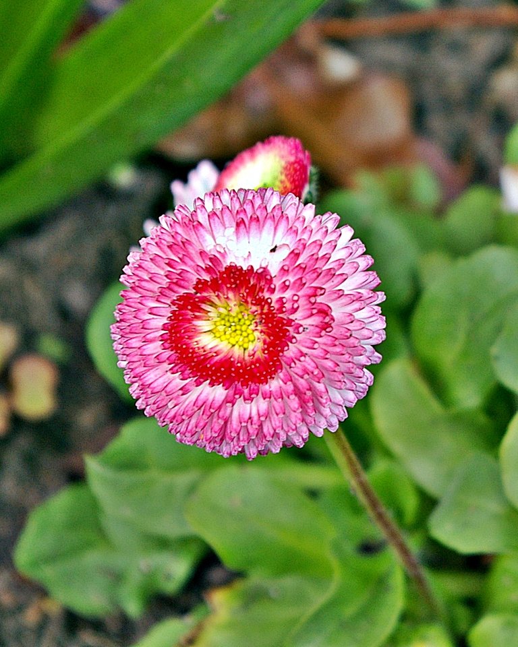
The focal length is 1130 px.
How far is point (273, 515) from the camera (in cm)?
22.7
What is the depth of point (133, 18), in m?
0.243
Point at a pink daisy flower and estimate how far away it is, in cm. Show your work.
Position in the image: (247, 322)
Edge pixels: (132, 393), (363, 253)
Span in the image = √((363 − 132)² + (393 − 253)²) = 270 px
Real span ≈ 3.9 cm
Depth = focal length × real span / span in the image = 1130 × 3.9 / 270 = 16.3 cm
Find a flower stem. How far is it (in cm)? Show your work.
Position in the image: (379, 514)
Edge pixels: (329, 432), (441, 619)
Span in the image = √((441 − 329)² + (619 − 432)²) = 218 px
Real span ≈ 3.8 cm
Depth = focal length × real span / span in the image = 1130 × 3.8 / 218 = 19.7 cm
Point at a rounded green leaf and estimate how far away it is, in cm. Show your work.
Position in the image: (424, 426)
Edge pixels: (377, 375), (458, 464)
Span in the image = √((458 − 377)² + (464 − 375)²) = 120 px
Real span ≈ 2.4 cm
Depth = focal length × real span / span in the image = 1130 × 2.4 / 120 = 22.6 cm
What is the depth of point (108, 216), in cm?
30.9
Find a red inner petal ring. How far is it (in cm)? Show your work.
Position in the image: (228, 329)
Edge pixels: (174, 360), (272, 304)
Span in the image = √((272 − 174)² + (360 − 304)²) = 113 px
Real span ≈ 1.6 cm
Depth = focal length × real span / span in the image = 1130 × 1.6 / 113 = 16.0 cm
